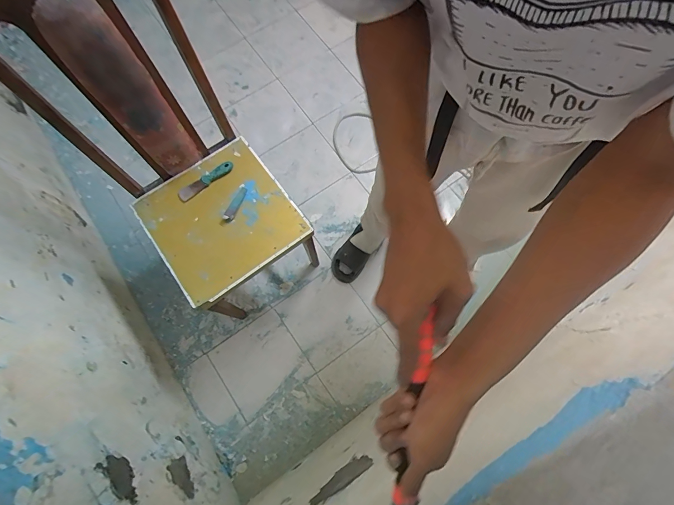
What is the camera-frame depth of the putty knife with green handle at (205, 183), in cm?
107.8
